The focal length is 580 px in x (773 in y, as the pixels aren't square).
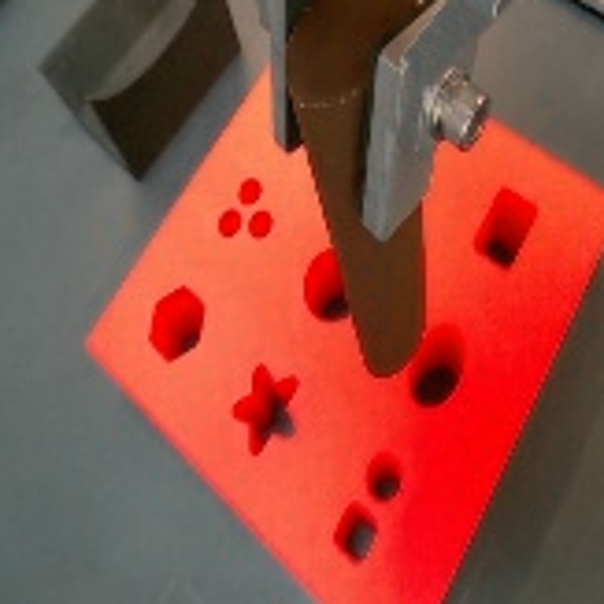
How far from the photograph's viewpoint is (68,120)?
479 mm

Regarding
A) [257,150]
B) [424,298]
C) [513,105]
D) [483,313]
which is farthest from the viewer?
[513,105]

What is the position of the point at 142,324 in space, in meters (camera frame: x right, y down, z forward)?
(-0.096, 0.010, 0.352)

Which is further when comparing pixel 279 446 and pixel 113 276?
pixel 113 276

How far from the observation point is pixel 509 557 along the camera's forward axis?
323 millimetres

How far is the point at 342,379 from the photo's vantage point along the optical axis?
0.32m

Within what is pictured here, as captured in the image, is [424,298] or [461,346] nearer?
[424,298]

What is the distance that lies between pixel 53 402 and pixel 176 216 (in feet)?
0.44

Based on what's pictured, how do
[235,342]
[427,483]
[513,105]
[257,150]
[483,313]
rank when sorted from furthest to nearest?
[513,105]
[257,150]
[235,342]
[483,313]
[427,483]

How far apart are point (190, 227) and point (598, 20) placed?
31.9 cm

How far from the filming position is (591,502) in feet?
1.06

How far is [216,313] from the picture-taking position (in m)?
0.34

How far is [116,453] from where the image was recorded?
0.38m

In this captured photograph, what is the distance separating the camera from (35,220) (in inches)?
17.88

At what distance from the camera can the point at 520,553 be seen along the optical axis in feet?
1.06

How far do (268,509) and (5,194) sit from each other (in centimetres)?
31.1

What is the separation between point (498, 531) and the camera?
32.8cm

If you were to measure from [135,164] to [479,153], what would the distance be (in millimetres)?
250

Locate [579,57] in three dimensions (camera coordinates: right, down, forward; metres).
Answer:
(0.202, -0.133, 0.411)

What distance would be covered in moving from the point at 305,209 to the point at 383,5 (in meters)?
0.23

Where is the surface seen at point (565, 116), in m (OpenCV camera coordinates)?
(0.185, -0.098, 0.399)

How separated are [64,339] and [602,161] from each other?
384 mm
